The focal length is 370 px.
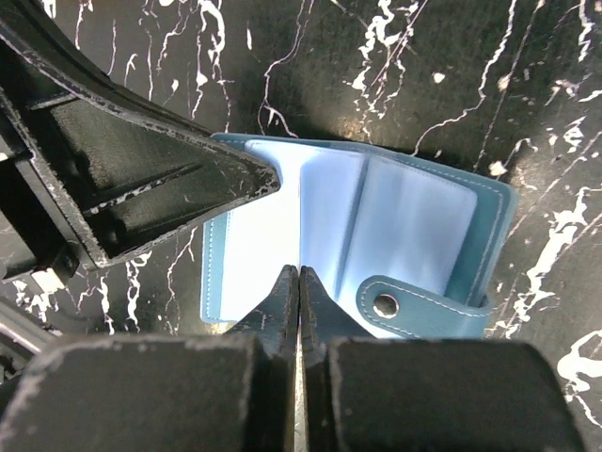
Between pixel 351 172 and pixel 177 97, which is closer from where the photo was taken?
pixel 351 172

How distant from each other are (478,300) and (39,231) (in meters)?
0.167

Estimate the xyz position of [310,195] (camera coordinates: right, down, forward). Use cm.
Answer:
(0.3, -1.6, 17.1)

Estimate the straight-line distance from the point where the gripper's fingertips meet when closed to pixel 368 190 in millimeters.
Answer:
51

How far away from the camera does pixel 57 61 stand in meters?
0.120

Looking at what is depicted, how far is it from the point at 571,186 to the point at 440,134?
59 mm

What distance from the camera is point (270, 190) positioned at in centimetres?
16.5

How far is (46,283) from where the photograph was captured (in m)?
0.126

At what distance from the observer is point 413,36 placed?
0.165m

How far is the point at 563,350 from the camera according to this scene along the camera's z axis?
17.2 cm

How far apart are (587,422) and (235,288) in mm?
185

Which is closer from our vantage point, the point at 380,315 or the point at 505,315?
the point at 380,315

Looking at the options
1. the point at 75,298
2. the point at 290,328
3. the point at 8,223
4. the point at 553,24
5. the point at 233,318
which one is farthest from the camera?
the point at 75,298

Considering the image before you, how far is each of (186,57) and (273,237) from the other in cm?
12.5

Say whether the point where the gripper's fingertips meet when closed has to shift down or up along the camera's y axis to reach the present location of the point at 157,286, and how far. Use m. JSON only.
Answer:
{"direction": "down", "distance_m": 0.025}

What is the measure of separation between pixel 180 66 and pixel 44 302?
28.9 centimetres

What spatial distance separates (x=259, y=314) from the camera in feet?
0.309

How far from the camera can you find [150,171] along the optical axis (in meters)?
0.146

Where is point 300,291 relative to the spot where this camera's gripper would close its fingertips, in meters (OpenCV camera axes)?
(0.000, 0.000, -0.034)

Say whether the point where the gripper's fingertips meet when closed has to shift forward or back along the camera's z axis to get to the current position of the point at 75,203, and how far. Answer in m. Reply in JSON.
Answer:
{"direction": "back", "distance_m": 0.019}

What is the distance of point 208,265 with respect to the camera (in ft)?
0.625

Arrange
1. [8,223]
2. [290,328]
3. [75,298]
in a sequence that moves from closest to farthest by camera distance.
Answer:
[290,328]
[8,223]
[75,298]

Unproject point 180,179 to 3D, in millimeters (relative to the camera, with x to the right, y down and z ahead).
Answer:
(-51, -21, 151)

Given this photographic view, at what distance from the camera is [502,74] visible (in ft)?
0.506

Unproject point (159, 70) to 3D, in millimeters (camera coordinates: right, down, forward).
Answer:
(-91, -100, 230)

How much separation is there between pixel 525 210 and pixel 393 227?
0.196 ft

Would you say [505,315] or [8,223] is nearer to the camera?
[8,223]
